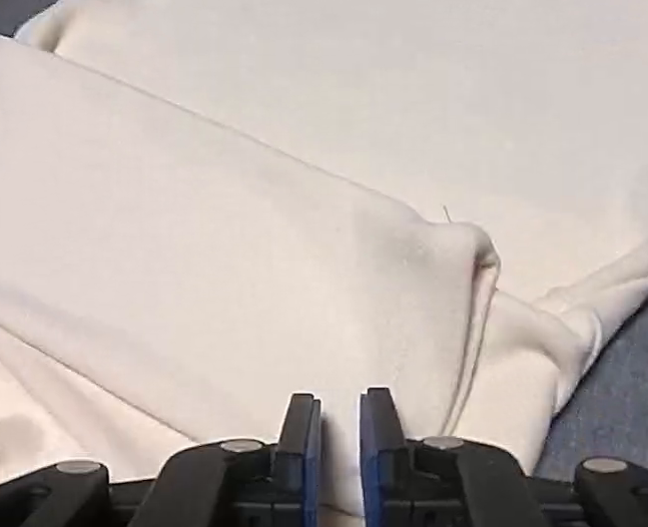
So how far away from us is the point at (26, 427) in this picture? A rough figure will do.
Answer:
Looks like 18 centimeters.
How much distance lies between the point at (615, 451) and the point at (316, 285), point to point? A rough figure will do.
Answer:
Close to 9 centimeters.
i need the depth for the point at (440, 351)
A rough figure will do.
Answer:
Roughly 17 centimeters.
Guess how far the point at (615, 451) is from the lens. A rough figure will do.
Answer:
Somewhere near 17 centimeters.
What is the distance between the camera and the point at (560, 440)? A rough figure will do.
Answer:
Around 18 centimeters.
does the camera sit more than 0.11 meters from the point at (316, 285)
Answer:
Yes
